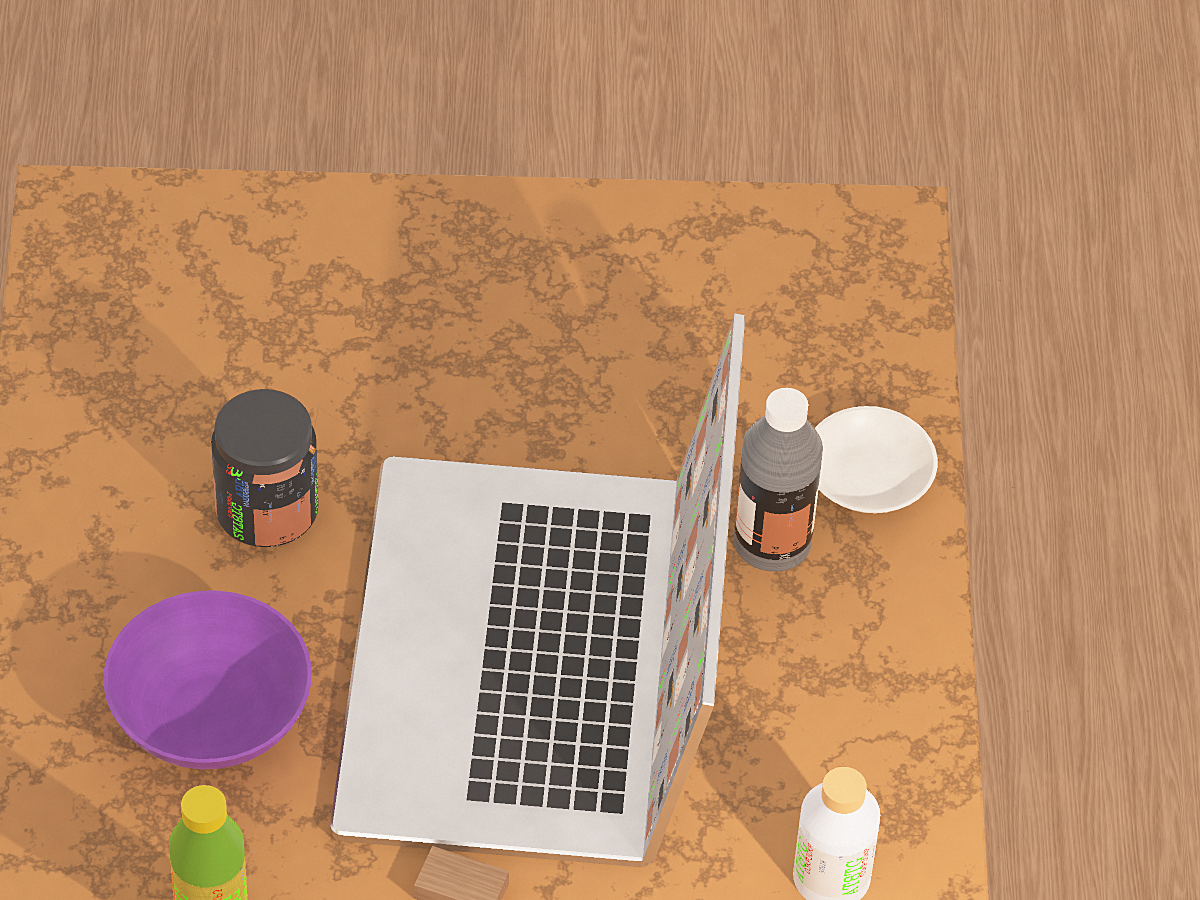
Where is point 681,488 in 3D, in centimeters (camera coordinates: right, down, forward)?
(6.0, 2.8, 325.3)

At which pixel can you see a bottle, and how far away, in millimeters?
(207,849), 2946 millimeters

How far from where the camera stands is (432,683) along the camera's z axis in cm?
317.6

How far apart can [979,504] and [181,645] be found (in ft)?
4.043

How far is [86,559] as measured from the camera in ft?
10.654

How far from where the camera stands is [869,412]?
333.1 centimetres

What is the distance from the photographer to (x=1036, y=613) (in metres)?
4.142

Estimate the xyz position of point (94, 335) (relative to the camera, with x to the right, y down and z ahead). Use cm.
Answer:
(-38.8, -8.8, 337.5)

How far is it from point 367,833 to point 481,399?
0.405m

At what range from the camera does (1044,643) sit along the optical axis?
13.521 ft

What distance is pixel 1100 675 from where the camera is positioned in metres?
4.101

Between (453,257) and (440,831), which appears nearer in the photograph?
(440,831)

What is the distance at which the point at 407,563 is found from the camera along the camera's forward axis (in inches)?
127.56

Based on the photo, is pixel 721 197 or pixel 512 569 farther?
pixel 721 197

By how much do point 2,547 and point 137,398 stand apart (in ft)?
0.551

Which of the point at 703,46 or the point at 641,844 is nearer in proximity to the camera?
the point at 641,844

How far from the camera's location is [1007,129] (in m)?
4.507

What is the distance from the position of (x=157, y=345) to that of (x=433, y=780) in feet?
1.495
